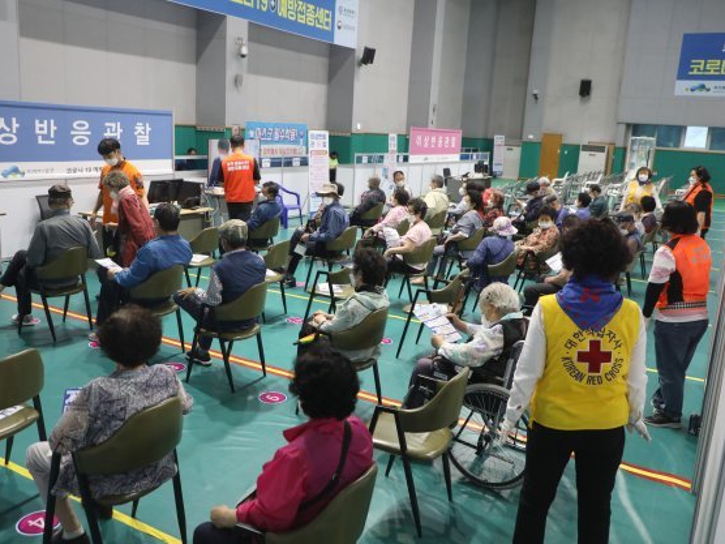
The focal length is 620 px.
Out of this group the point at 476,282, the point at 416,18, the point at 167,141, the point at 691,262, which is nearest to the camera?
the point at 691,262

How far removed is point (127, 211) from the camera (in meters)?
4.93

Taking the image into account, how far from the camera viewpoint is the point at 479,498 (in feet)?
10.4

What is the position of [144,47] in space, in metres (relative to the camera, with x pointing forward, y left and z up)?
(11.28, 4.02, 4.12)

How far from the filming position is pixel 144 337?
2.25 meters

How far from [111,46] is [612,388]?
1088 cm

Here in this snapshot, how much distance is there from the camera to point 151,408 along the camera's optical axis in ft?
7.21

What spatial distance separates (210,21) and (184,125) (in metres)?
2.08

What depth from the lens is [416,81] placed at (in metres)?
19.0

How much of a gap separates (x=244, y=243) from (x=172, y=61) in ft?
29.7

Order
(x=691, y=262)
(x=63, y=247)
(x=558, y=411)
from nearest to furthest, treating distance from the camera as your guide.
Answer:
(x=558, y=411)
(x=691, y=262)
(x=63, y=247)

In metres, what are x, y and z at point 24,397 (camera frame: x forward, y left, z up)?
(2.63, 1.46, -0.54)

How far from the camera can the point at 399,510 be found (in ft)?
9.89

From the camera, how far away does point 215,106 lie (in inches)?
486

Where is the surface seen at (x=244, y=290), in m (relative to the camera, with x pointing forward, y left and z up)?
(4.19, 0.80, -0.12)

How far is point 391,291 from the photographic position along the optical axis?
23.2 feet

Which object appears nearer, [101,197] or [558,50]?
[101,197]

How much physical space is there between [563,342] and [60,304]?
5.08 meters

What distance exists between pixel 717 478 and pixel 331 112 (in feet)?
51.9

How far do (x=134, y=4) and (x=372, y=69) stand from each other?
764 centimetres

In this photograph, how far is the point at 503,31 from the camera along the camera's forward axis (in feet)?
72.0

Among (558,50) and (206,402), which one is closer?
(206,402)

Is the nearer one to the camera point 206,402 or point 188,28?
point 206,402
